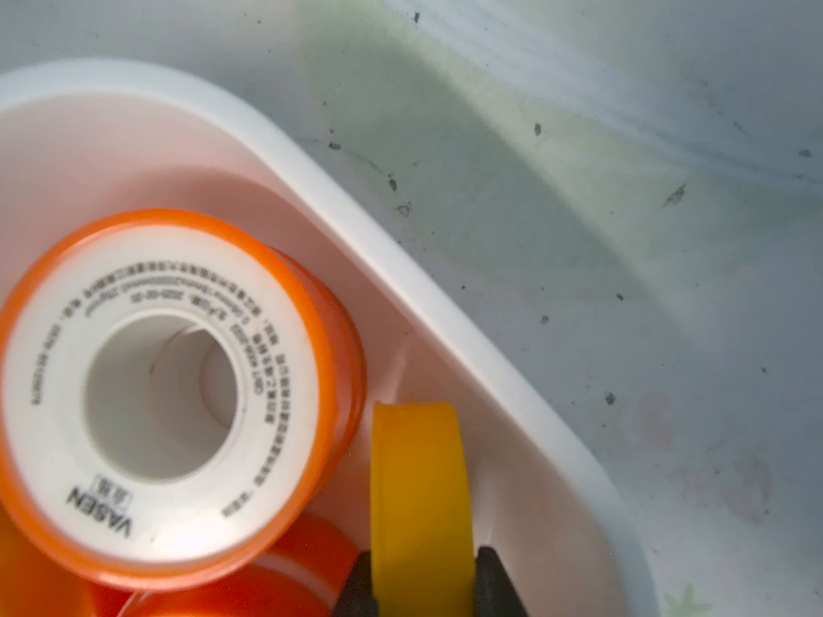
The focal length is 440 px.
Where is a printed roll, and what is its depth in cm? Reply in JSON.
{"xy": [187, 487], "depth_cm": 8.7}
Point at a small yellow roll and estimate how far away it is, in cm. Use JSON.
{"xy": [441, 576], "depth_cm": 7.8}
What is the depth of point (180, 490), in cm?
8.7
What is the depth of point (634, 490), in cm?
13.9
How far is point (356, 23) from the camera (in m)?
0.142
